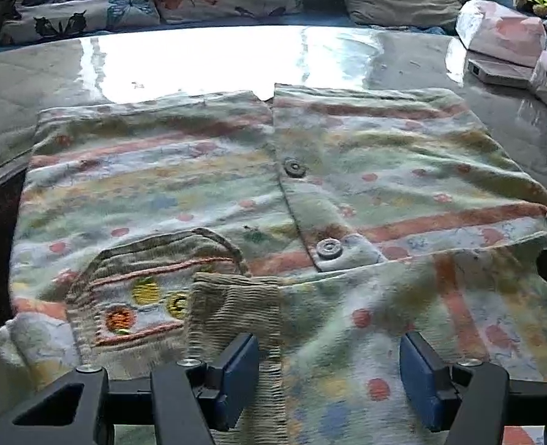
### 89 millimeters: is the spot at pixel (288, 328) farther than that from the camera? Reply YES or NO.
YES

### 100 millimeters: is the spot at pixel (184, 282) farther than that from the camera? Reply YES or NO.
YES

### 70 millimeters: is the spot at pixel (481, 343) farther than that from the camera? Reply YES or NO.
YES

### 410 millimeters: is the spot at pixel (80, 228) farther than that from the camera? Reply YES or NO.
NO

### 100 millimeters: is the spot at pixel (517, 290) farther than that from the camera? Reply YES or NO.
YES

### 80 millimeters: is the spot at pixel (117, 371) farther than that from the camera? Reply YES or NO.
YES

